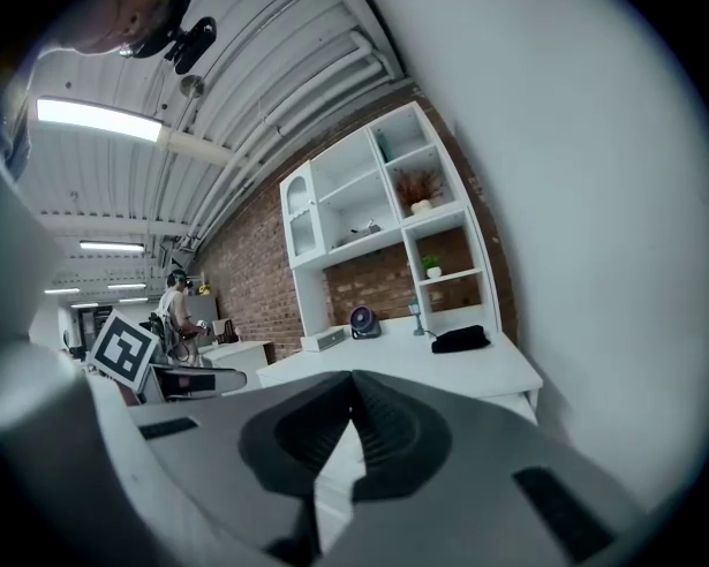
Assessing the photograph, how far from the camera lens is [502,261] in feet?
2.529

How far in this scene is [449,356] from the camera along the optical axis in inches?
19.85

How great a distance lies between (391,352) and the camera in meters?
0.691

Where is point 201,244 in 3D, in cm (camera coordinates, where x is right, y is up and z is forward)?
(-294.2, 73.4, 264.9)

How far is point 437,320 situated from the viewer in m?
0.857

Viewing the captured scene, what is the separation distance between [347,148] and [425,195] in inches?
22.57

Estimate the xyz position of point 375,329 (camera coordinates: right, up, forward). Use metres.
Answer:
(0.118, -0.258, 0.964)

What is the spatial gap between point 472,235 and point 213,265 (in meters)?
3.314

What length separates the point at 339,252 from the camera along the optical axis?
93.9cm

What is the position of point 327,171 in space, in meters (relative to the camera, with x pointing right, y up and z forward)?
(-0.180, 0.770, 1.059)

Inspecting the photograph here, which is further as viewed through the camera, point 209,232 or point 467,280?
point 209,232

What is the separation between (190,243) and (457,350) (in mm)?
3905

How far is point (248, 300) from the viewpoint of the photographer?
6.087 ft

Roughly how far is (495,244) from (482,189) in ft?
1.064

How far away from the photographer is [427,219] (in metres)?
0.660

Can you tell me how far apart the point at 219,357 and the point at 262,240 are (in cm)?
121.7

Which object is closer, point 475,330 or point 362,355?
point 475,330

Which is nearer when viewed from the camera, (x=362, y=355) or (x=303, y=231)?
(x=362, y=355)

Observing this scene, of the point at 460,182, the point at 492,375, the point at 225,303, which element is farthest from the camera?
the point at 225,303

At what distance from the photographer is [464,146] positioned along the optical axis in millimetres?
766

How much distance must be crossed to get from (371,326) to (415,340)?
0.892 ft

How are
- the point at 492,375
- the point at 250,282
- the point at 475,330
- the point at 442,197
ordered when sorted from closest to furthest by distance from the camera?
1. the point at 492,375
2. the point at 475,330
3. the point at 442,197
4. the point at 250,282

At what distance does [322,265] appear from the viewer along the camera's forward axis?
114.6 cm
